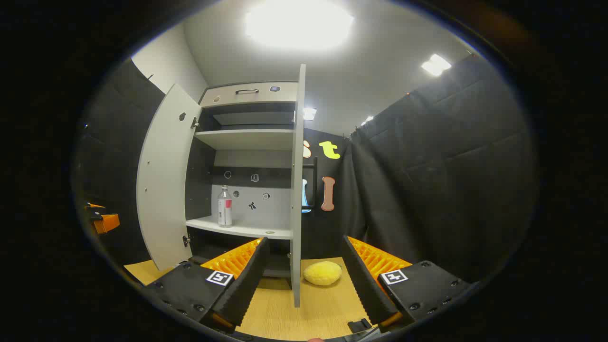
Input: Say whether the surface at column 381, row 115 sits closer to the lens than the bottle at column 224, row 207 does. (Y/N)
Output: N
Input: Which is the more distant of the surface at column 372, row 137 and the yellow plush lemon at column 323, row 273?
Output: The surface at column 372, row 137
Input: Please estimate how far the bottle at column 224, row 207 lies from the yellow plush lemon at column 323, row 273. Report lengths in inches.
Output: 21.2 in
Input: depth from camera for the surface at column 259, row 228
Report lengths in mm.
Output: 616 mm
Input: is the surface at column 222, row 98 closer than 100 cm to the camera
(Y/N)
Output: Y
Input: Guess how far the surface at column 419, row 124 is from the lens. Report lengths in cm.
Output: 69.6 cm
